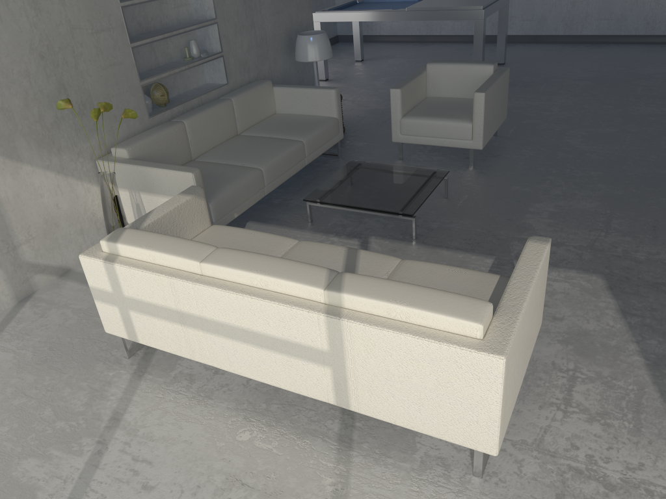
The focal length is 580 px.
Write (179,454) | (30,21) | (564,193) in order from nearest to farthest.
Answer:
(179,454), (30,21), (564,193)

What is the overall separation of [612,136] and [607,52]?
3.17 metres

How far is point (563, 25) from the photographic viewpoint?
26.1 feet

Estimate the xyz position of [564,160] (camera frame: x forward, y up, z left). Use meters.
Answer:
(4.50, 0.70, -1.81)

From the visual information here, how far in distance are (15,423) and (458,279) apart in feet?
6.67

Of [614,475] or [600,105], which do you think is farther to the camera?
[600,105]

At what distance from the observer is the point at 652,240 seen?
337cm

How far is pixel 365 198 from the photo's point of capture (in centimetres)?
376

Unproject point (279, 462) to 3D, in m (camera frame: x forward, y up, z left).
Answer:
(2.21, -0.82, 0.21)

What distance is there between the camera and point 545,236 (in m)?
3.52

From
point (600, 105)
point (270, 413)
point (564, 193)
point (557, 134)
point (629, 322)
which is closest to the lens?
point (270, 413)

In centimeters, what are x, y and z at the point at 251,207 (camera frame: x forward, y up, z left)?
(425, 31, 60)

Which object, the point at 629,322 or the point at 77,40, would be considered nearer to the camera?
the point at 629,322

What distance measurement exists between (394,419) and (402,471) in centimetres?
20

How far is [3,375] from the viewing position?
2.81 metres

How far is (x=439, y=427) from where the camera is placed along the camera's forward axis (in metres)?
2.02

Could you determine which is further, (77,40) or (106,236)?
(77,40)

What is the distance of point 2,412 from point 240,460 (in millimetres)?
1183

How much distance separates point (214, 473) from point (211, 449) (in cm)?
12

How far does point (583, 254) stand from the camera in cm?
330

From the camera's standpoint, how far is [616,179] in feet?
13.5

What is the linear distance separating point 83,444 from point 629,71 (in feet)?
21.9

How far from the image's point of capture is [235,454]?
7.43 feet
